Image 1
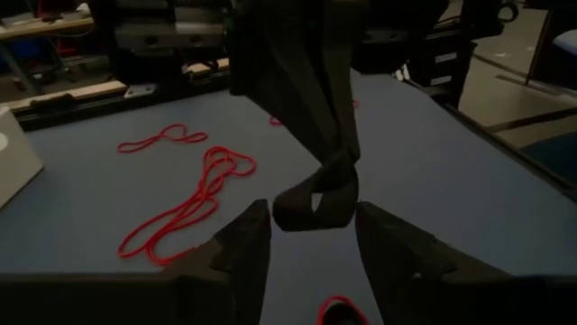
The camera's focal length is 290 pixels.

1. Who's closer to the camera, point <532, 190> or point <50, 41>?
point <532, 190>
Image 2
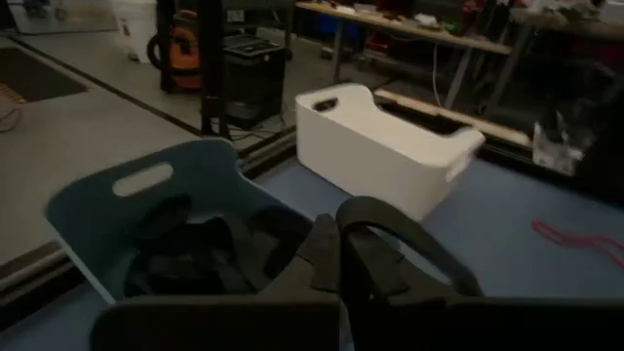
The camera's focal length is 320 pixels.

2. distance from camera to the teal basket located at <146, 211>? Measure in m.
0.254 metres
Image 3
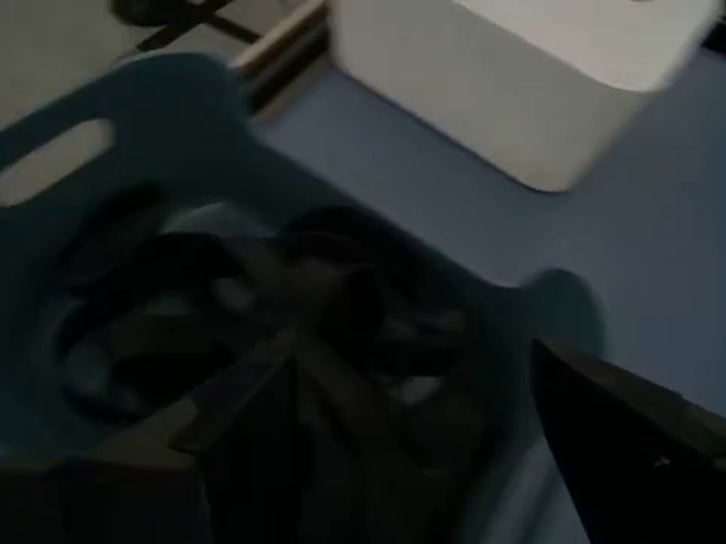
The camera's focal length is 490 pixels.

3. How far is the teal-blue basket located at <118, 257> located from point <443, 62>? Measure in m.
0.190 metres
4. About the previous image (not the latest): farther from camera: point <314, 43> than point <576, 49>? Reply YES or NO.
YES
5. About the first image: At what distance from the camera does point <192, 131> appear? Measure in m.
0.412 metres
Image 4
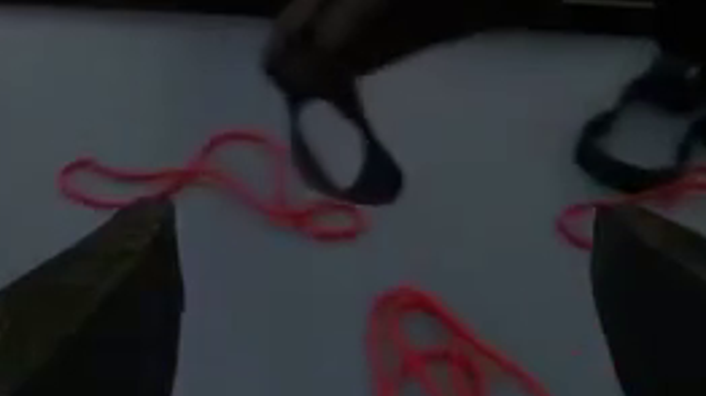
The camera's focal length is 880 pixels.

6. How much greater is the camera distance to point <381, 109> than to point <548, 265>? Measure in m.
0.060 metres
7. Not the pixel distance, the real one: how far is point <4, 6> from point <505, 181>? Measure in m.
0.273 metres
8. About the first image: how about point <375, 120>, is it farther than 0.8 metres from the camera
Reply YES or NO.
NO
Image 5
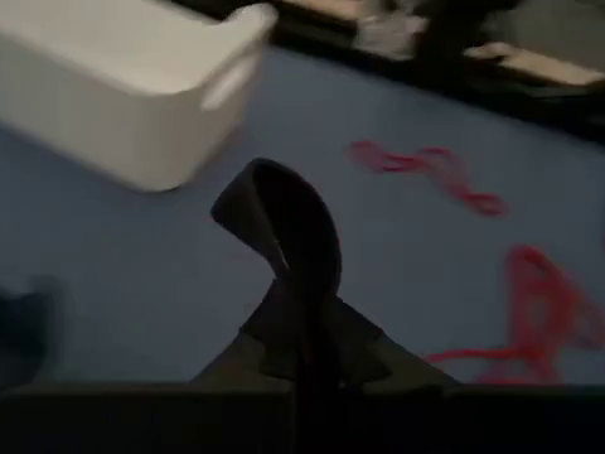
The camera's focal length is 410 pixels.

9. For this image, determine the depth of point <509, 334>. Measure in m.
0.259 metres
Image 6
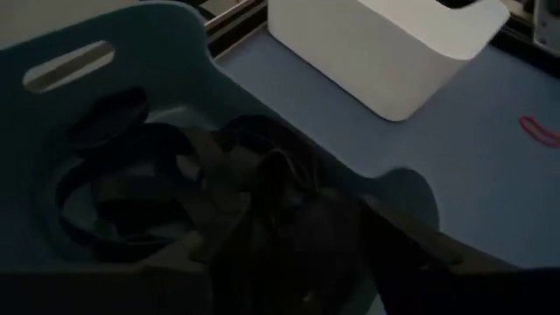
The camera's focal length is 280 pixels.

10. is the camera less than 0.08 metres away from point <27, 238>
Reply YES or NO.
NO
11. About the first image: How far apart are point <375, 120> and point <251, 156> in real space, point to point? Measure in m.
0.164 metres
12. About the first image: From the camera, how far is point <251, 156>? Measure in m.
0.345 metres
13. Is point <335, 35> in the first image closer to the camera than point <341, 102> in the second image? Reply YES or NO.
YES
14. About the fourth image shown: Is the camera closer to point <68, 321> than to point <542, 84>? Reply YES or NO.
YES
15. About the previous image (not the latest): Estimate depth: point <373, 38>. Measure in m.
0.431 metres
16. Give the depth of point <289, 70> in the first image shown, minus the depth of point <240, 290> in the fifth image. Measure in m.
-0.100 metres
